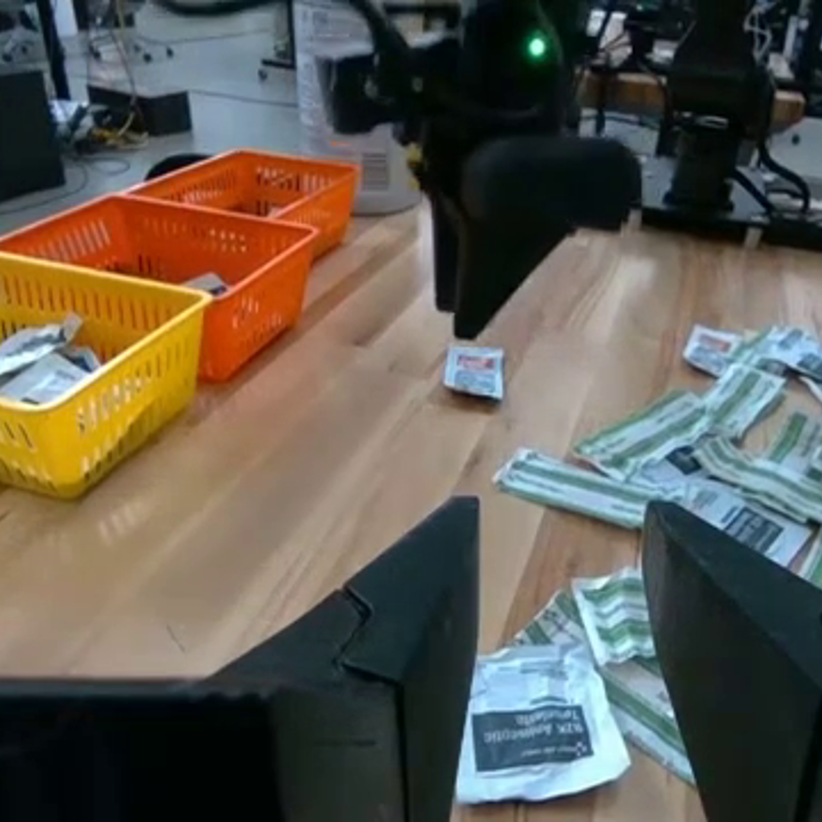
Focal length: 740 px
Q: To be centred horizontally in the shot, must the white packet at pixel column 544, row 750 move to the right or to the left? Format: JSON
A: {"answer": "left"}
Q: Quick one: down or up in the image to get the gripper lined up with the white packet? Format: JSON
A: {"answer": "down"}
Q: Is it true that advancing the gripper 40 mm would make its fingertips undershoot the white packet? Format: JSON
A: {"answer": true}
